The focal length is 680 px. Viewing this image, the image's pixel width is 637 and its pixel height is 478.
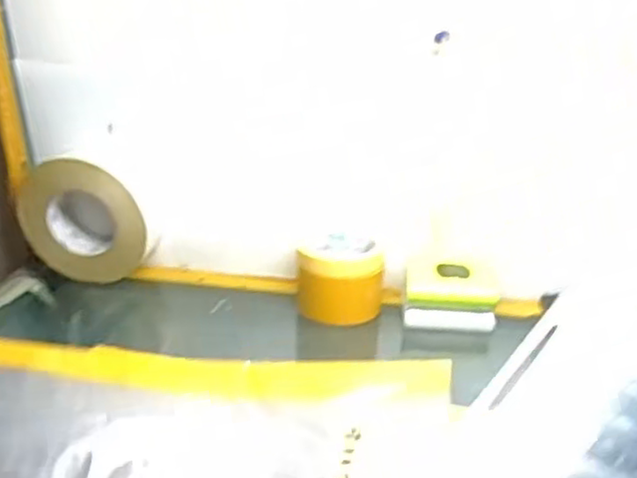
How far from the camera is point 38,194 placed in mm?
815

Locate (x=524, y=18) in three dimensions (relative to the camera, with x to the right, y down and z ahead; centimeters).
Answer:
(23.5, -23.9, 81.3)

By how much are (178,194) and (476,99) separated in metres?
0.395

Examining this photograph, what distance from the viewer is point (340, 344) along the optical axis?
0.806 m

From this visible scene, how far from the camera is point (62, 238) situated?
0.811m

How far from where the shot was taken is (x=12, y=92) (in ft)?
2.598

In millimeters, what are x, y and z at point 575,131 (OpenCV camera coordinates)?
(307, -120, 827)

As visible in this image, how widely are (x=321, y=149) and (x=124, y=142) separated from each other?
0.826ft

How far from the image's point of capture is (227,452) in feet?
1.386

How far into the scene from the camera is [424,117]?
0.880m

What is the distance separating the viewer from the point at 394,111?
89.1cm

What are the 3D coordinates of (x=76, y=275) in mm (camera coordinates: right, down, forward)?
(-283, 51, 827)

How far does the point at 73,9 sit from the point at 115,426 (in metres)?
0.625

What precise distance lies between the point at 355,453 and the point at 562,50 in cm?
58.8

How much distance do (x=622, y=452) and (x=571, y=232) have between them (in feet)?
1.843

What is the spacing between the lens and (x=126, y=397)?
462 millimetres

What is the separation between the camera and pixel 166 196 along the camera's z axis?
0.916 m
